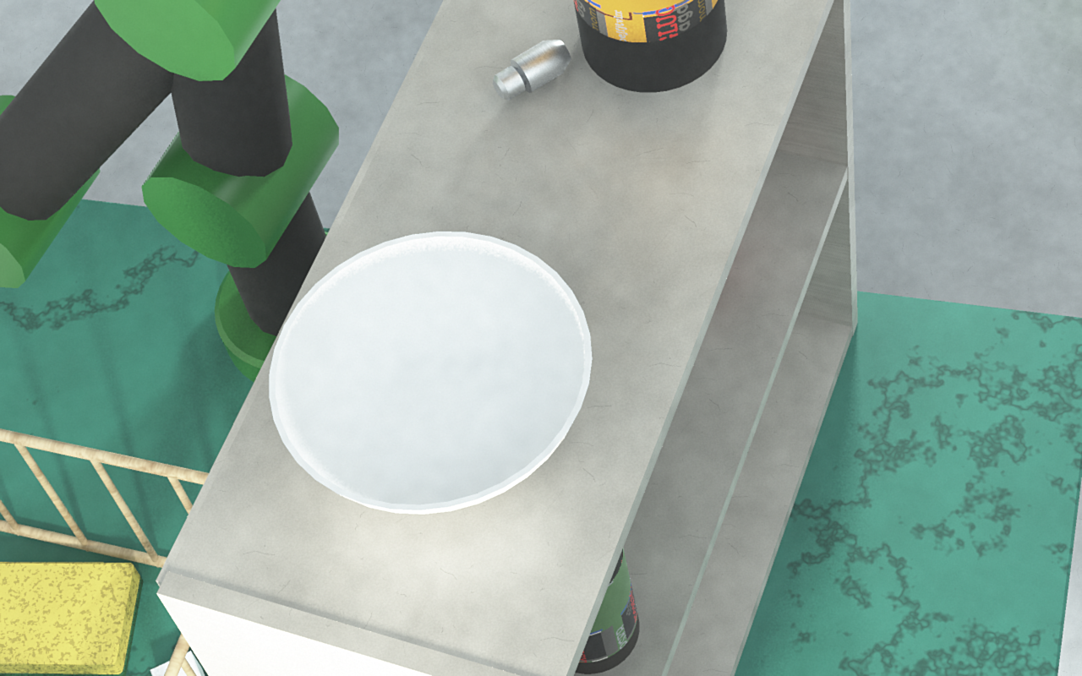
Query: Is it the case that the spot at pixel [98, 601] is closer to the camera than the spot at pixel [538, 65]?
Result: Nope.
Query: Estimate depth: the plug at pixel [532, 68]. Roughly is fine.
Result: ~44 in.
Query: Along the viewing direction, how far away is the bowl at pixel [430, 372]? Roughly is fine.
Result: ~42 in.
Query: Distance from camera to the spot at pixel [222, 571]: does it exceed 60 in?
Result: Nope.
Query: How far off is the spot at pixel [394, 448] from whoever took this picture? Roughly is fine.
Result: ~41 in.
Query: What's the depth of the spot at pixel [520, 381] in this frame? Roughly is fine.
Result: ~41 in.
